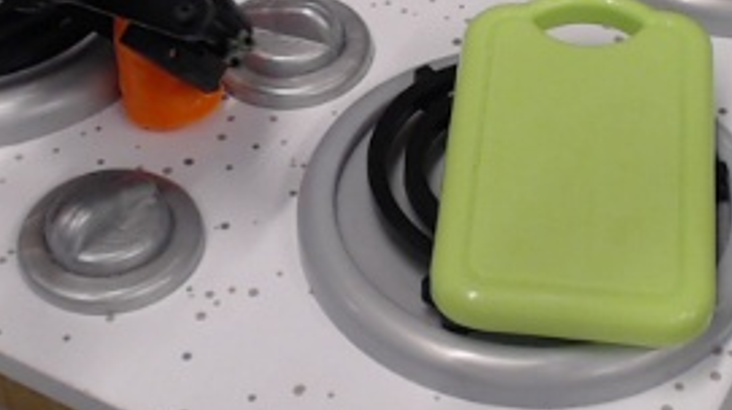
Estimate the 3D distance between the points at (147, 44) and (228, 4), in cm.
2.8
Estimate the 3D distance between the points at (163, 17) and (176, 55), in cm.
2.4
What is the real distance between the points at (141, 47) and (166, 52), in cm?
0.7
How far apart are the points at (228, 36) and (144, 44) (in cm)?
2.4
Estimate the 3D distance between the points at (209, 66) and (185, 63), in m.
0.03
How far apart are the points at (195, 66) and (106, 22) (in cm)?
6.3
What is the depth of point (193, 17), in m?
0.43
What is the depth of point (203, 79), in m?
0.47
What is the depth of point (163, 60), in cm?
45.1
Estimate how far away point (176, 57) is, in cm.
45.5
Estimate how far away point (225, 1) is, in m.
0.46
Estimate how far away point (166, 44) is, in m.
0.45
